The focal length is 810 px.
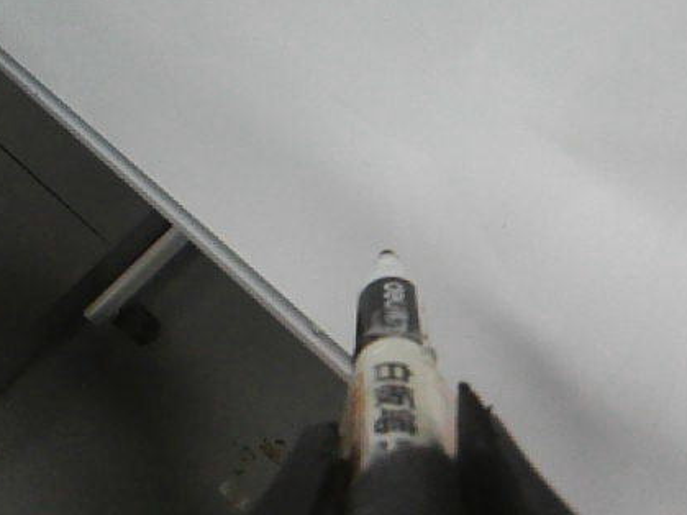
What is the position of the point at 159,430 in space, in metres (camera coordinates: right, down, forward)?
(-0.268, 0.254, 1.207)

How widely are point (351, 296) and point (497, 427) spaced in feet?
0.95

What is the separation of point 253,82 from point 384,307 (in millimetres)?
257

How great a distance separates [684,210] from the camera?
0.25 meters

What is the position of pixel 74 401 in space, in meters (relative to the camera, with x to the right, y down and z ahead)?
(-0.409, 0.219, 1.267)

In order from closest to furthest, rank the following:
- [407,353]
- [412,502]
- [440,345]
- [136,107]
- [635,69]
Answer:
[412,502] → [407,353] → [635,69] → [440,345] → [136,107]

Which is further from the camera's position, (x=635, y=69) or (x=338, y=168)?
(x=338, y=168)

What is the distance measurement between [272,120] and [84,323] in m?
1.01

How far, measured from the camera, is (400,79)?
319mm

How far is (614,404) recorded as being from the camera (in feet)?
0.97

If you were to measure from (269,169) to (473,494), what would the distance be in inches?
13.06

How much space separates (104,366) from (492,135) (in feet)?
3.59

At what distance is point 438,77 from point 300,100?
0.284ft

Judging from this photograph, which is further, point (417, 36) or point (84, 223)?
point (84, 223)

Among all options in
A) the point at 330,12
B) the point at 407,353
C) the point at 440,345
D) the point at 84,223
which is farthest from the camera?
the point at 84,223

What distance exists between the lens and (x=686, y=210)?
248mm

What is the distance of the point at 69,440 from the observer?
4.059 ft

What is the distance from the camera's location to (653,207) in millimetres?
257

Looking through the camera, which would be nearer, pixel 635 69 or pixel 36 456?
pixel 635 69

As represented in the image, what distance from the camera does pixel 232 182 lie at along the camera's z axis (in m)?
0.44

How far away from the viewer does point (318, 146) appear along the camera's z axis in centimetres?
37.2

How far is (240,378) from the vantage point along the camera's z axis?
1209 millimetres

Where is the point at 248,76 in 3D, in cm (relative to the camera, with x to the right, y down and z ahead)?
(-4.6, -8.7, 39.4)
